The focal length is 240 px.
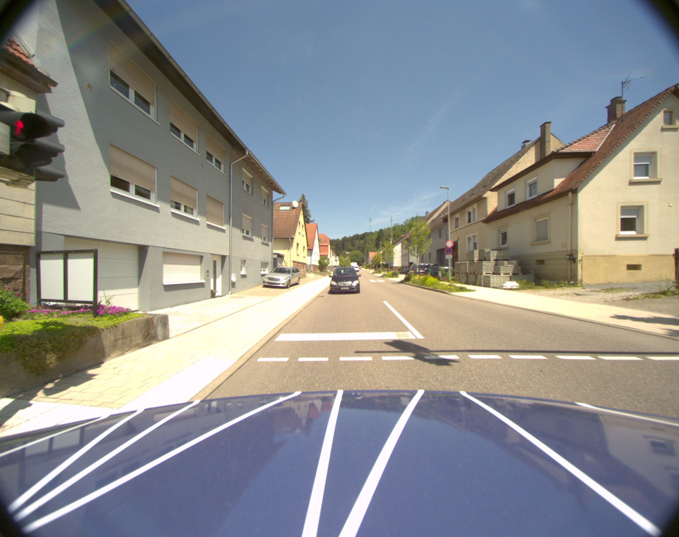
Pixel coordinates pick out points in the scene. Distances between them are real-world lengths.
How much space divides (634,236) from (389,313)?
46.2 ft

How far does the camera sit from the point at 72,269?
395 centimetres

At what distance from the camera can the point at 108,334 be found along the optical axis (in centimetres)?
380

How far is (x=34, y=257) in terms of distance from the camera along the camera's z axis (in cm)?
485

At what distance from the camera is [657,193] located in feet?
39.0

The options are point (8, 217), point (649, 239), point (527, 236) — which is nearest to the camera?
point (8, 217)

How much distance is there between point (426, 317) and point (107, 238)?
940 cm

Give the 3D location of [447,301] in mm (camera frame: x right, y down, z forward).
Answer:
(4980, 1418, 11194)

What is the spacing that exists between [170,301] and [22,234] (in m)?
4.29

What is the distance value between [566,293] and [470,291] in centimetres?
415

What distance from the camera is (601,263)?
12096 millimetres

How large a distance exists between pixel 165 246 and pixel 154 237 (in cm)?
53

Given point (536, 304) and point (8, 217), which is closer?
point (8, 217)

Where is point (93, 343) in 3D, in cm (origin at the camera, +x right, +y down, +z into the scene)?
(-371, 108, 358)

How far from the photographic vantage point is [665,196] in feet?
38.8

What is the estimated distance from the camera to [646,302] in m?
8.44

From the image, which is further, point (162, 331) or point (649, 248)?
point (649, 248)

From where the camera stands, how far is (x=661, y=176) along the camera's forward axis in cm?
1183

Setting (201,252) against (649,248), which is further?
(649,248)

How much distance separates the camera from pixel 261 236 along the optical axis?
1706 centimetres

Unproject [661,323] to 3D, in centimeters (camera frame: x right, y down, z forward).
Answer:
(837, 137, 623)

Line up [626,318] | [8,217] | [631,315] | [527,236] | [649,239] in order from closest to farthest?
[8,217], [626,318], [631,315], [649,239], [527,236]

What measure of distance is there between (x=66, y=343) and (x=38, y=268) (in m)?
3.17
